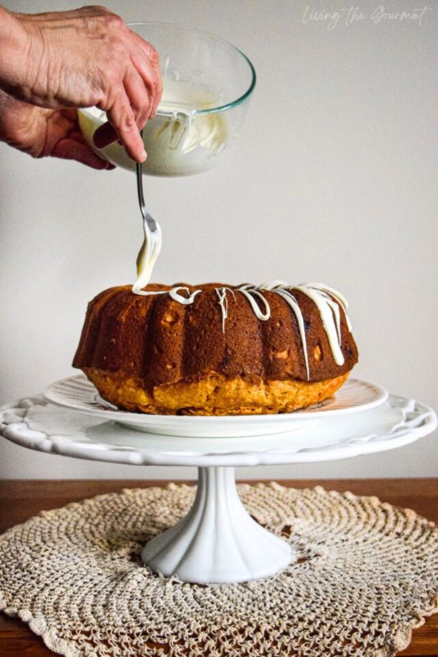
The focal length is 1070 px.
Q1. What's the z-distance of the golden brown cake crust at pixel 209,352 from the camera in mm? Tell me briefly.
A1. Approximately 877mm.

Q2. Is the white plate at pixel 207,425 less than 2000mm from the camera? Answer yes or no.
A2. yes

Q3. Which is more close to camera, point 284,196 or the clear glass bowl at pixel 188,102? Answer in a sentence.
A3. The clear glass bowl at pixel 188,102 sits closer.

Q4. Along the viewing direction, how far away is point 24,52 in mm? Tell me briefly.
A4. 809mm or so.

Q5. More than 2000mm between the camera and point 199,49? Answer yes or no.
A5. no

